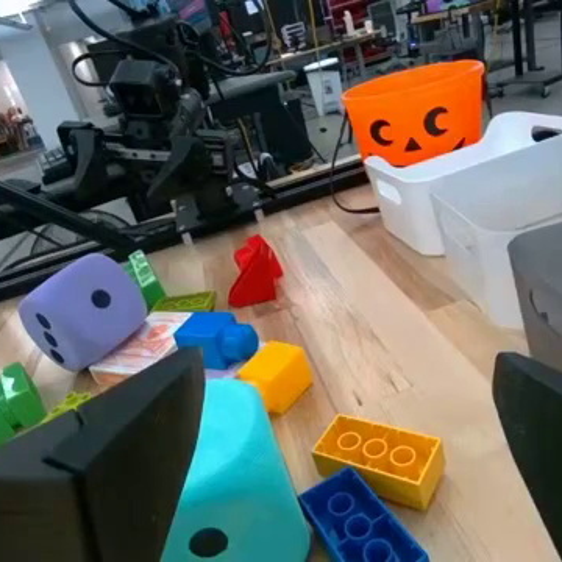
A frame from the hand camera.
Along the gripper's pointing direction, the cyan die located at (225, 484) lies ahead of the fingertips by 6 cm.
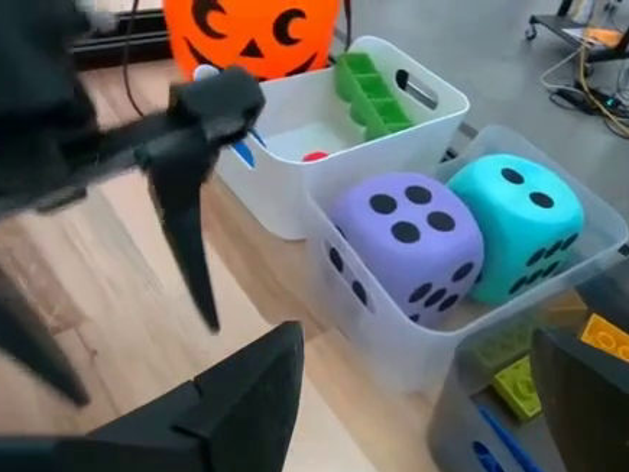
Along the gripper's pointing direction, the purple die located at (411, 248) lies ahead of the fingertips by 15 cm.
